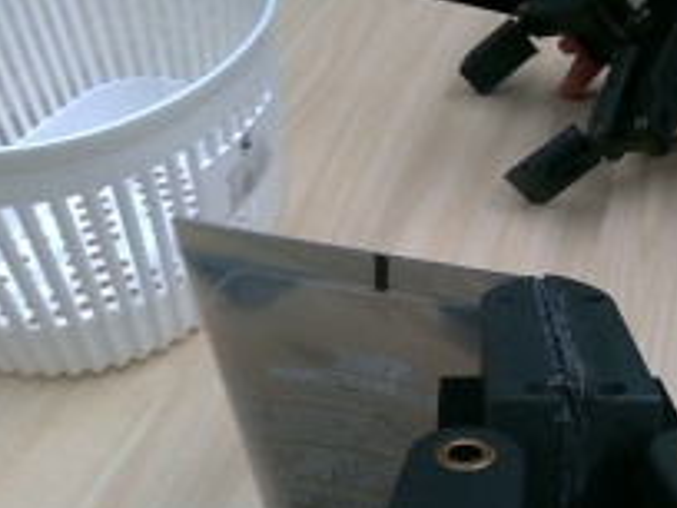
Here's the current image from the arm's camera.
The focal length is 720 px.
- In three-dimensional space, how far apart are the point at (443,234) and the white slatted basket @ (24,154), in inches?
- ~6.9 in
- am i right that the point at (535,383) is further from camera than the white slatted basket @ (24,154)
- No
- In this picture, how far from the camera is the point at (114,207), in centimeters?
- ~22.5 cm
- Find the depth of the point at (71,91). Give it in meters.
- ~0.335 m
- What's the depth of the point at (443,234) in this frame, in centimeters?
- ~32.2 cm
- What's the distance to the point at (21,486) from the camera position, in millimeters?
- ~242 mm
